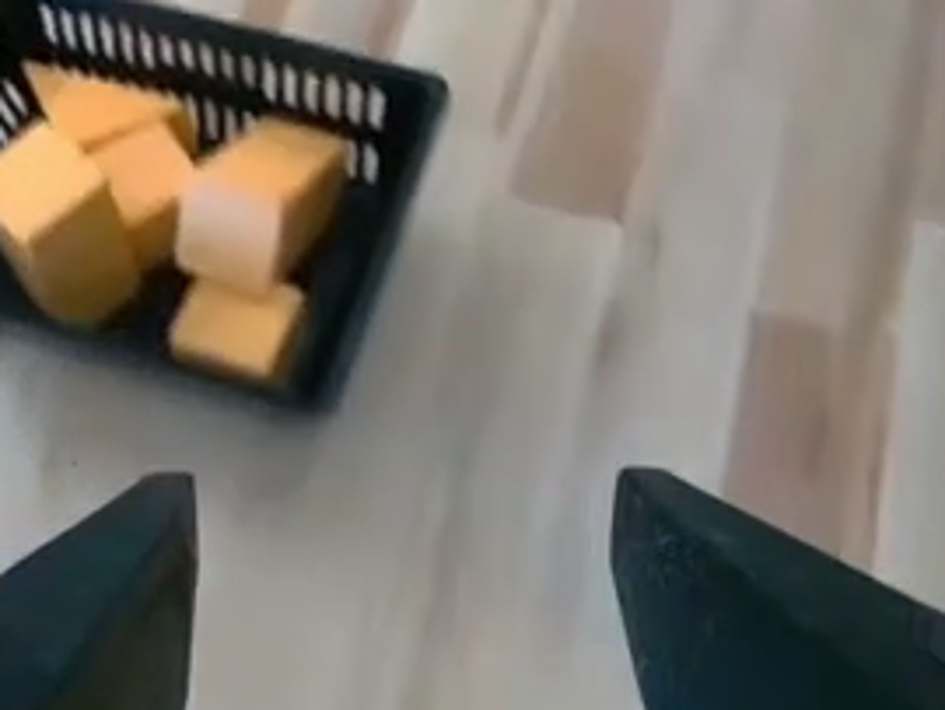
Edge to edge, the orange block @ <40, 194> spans 1.3 inches.
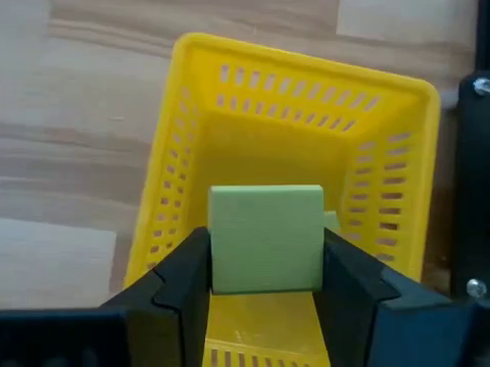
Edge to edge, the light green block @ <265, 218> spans 1.2 inches.
